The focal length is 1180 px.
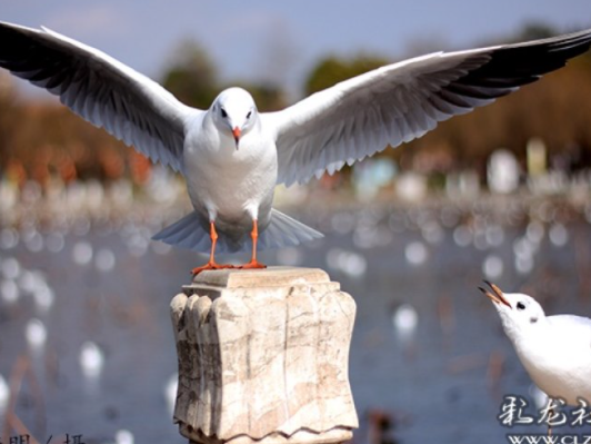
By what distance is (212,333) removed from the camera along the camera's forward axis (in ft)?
15.1

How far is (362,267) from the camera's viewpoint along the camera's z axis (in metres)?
22.8

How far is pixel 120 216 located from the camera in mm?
42774

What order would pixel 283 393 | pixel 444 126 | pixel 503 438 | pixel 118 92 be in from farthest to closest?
pixel 444 126, pixel 503 438, pixel 118 92, pixel 283 393

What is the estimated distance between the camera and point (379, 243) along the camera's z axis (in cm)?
3065

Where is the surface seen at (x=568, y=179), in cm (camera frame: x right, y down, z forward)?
(1122, -174, 4853)

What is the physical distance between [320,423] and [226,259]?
1665 centimetres

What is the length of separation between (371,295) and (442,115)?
13369 millimetres

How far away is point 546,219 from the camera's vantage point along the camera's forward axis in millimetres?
36966

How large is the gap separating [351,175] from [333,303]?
2242 inches

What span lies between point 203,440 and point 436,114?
219 centimetres

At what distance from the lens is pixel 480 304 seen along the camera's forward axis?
17.6m

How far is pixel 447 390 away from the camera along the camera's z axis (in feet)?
39.0

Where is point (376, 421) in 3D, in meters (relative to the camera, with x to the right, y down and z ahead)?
(0.65, 1.62, 9.57)

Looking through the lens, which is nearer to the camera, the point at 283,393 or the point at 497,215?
the point at 283,393

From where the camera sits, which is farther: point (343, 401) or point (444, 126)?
point (444, 126)

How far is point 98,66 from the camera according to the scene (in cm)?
590

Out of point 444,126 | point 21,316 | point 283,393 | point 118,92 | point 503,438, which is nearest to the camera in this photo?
point 283,393

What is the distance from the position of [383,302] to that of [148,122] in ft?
41.7

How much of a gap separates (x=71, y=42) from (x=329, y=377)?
2.19 meters

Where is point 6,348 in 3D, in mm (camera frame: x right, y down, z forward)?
(-3676, 1609, 14908)

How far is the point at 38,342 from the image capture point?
14.9 metres

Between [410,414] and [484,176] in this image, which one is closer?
[410,414]
